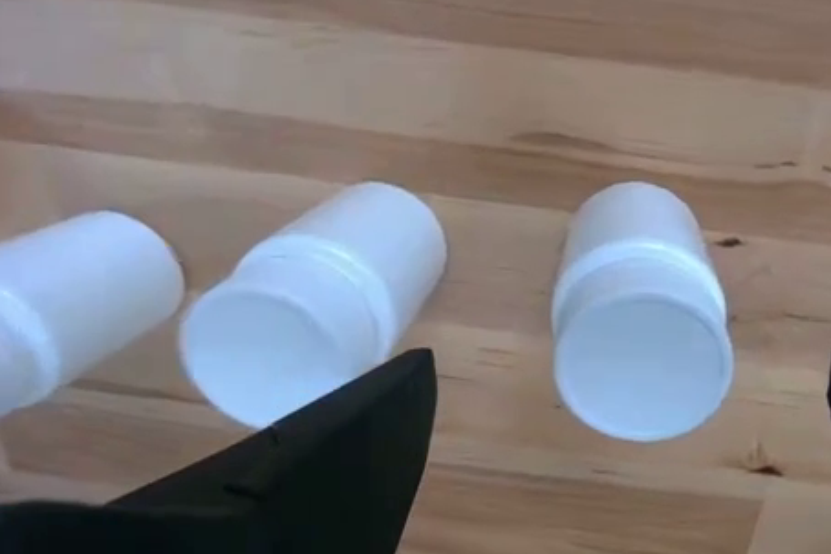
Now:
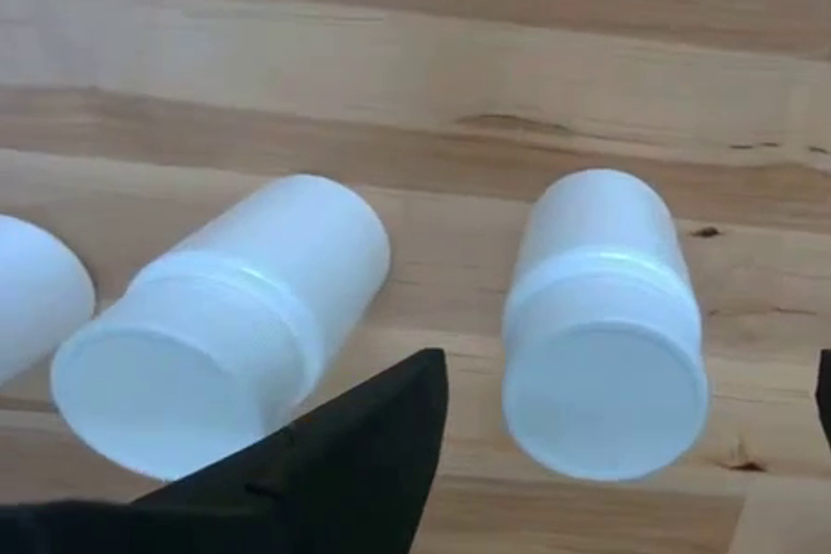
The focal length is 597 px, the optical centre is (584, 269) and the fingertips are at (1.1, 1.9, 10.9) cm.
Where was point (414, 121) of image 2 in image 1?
[473, 137]
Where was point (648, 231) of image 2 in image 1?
[679, 229]
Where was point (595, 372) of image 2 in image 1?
[635, 339]
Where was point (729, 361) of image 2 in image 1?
[747, 363]
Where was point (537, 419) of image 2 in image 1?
[584, 379]
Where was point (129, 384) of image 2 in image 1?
[245, 340]
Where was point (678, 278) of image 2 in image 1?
[705, 268]
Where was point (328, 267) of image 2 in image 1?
[400, 257]
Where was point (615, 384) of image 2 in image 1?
[653, 350]
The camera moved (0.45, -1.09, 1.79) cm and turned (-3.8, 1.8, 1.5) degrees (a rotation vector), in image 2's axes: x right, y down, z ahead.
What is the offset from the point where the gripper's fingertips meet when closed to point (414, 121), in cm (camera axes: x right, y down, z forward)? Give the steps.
In image 1: (473, 137)
Lens distortion: small
Without the rotation = (473, 137) rotated by (3.8, -1.8, -1.5) degrees = (447, 97)
Shift in x = 447 − 414 = 33 px
Pixels from centre = 447 − 584 = -137 px
Depth = (focal length × move right − pixels from centre × move ahead) / shift = (597 × 0.45 − (-137) × 1.79) / 33 = (268.65 − (-245.23)) / 33 = 513.88 / 33 = 15.6 cm
Right of the camera = (x − centre x) × depth / focal length = (414 − 584) × 15.6 / 597 = -4.4 cm
Down from the camera = (y − centre y) × depth / focal length = (121 − 269) × 15.6 / 597 = -3.9 cm
Offset = (right, down, depth) − fingertips = (-4.4, -3.9, 15.6) − (1.1, 1.9, 10.9) = (-5.5, -5.8, 4.7) cm
Between the fingers? no
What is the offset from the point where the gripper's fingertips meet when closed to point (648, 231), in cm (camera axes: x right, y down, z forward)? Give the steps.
In image 1: (679, 229)
Lens distortion: small
Without the rotation = (679, 229) rotated by (3.8, -1.8, -1.5) degrees = (659, 187)
Shift in y = 187 − 231 = -44 px
Pixels from centre = 187 − 269 = -82 px
Depth = (focal length × move down − pixels from centre × move ahead) / shift = (597 × (-1.09) − (-82) × 1.79) / (-44) = (-650.73 − (-146.78)) / (-44) = -503.95 / (-44) = 11.5 cm
Right of the camera = (x − centre x) × depth / focal length = (648 − 584) × 11.5 / 597 = 1.2 cm
Down from the camera = (y − centre y) × depth / focal length = (231 − 269) × 11.5 / 597 = -0.7 cm
Offset = (right, down, depth) − fingertips = (1.2, -0.7, 11.5) − (1.1, 1.9, 10.9) = (0.1, -2.6, 0.6) cm
Between the fingers? no
